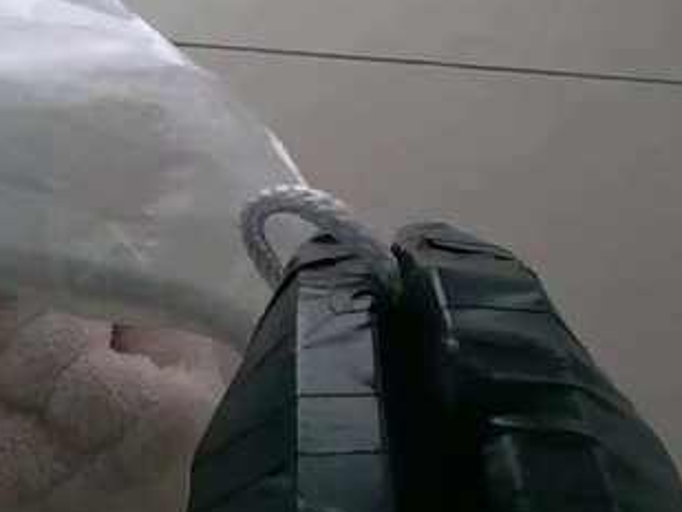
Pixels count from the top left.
Not the pixel distance, the real one: how far is pixel (49,329) from pixel (391,146) in metres?

0.135 meters

Where along the depth axis is pixel (588,398), counting from the camera in metres?

0.068 meters

Which lies at the greater depth: pixel (40,272) or pixel (391,146)?

pixel (391,146)

For pixel (38,199) and pixel (466,268), whose distance to the camera is larger?

pixel (38,199)

So is pixel (49,329) further from the camera than 0.07 meters, would you say? Answer yes or no.

yes

